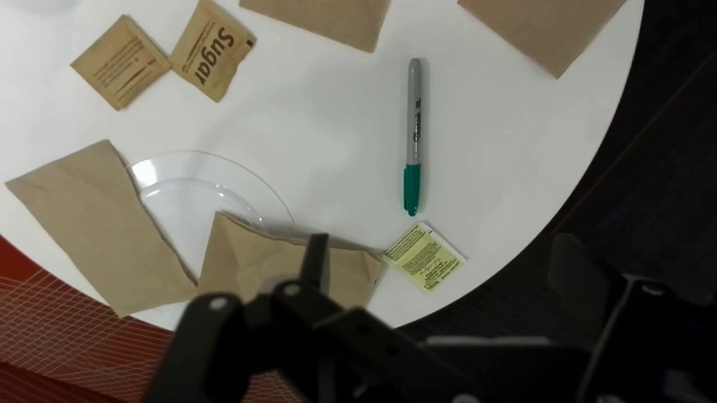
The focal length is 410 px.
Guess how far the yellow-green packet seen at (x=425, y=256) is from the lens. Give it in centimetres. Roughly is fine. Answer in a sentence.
The distance from the camera to the yellow-green packet seen at (x=425, y=256) is 40 centimetres.

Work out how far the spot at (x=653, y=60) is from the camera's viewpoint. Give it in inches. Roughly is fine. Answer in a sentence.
The depth of the spot at (x=653, y=60) is 40 inches.

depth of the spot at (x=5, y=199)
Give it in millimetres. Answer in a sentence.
The depth of the spot at (x=5, y=199) is 368 millimetres.

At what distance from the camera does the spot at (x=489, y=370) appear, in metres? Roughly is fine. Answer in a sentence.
The spot at (x=489, y=370) lies at roughly 0.09 metres from the camera.

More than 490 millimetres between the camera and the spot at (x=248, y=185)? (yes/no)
No.

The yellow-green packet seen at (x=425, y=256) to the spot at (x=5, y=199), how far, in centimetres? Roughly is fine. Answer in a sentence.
The distance separating the yellow-green packet seen at (x=425, y=256) and the spot at (x=5, y=199) is roughly 39 centimetres.

